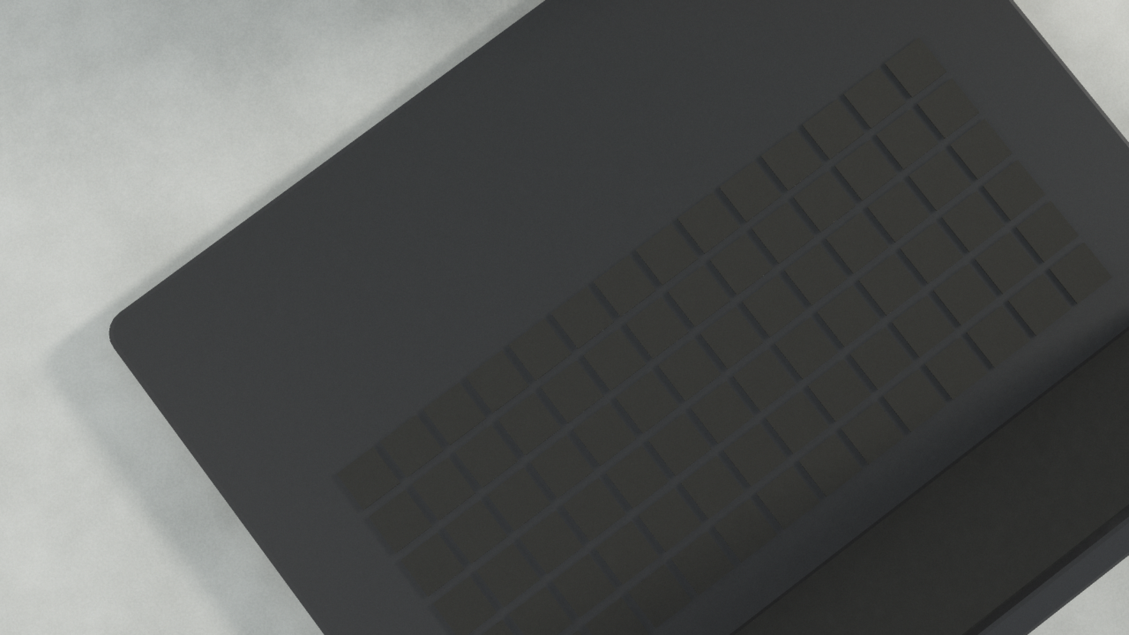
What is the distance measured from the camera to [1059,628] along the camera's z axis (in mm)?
772

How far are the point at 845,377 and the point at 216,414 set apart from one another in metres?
0.224

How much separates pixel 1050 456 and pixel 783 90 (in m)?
0.182

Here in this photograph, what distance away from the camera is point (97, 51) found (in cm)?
80.3

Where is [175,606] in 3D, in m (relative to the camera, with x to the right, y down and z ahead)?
(-0.139, 0.103, 0.773)

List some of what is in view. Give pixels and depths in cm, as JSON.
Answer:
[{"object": "laptop", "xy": [681, 333], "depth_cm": 77.4}]

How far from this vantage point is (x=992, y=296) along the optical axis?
0.776 m

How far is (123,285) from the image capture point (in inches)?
31.10

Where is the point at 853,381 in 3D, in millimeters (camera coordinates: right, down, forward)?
(103, 23, 772)

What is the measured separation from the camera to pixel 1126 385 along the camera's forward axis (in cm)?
69.3

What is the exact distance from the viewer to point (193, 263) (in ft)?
2.555

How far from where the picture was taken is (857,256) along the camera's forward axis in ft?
2.553

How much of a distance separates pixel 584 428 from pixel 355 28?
6.79 inches

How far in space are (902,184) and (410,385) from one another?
0.627ft

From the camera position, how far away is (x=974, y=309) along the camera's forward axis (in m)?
0.775
